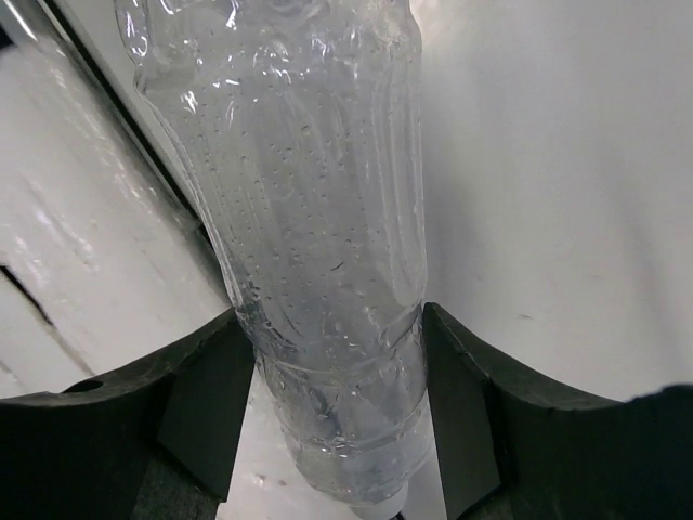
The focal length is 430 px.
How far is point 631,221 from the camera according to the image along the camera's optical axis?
7.01 inches

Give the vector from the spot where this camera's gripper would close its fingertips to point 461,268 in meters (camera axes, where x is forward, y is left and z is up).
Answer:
(0.043, -0.054, 0.014)

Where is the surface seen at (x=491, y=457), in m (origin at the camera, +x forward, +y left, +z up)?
(0.066, -0.021, -0.032)

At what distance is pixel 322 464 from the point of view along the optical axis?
145 millimetres

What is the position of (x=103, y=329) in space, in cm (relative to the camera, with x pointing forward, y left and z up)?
(21.3, 12.8, -3.7)

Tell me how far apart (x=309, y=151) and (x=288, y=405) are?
8.2cm

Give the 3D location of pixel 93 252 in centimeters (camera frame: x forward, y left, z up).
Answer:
(19.8, 12.3, 0.2)

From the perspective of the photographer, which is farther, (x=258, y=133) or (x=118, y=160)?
(x=118, y=160)

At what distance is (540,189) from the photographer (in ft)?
0.58

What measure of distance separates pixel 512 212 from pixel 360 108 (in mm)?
109

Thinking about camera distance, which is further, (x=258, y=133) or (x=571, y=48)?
(x=571, y=48)

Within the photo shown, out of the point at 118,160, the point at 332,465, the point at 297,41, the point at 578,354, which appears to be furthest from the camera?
the point at 578,354

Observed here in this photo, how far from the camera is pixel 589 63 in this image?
0.518ft

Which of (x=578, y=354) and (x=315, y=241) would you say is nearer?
(x=315, y=241)

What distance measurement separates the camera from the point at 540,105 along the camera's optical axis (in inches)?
6.49

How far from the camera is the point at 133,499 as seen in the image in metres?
0.07

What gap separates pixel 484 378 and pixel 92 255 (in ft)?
0.63

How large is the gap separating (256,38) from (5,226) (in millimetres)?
181

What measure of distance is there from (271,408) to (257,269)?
5.43 inches

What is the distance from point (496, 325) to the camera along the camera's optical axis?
201mm

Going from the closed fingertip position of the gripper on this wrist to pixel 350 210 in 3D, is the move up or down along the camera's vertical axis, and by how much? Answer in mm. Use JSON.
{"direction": "up", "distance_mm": 30}

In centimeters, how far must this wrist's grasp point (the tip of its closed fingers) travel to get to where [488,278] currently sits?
8.0

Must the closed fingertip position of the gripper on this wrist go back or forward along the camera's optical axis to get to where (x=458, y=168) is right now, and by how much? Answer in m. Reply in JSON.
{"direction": "forward", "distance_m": 0.027}

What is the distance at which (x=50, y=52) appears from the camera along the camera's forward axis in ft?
0.56

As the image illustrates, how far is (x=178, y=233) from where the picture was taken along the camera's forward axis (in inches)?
7.55

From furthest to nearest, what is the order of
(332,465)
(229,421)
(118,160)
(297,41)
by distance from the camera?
(118,160) > (332,465) > (229,421) > (297,41)

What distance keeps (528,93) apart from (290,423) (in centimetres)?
15.0
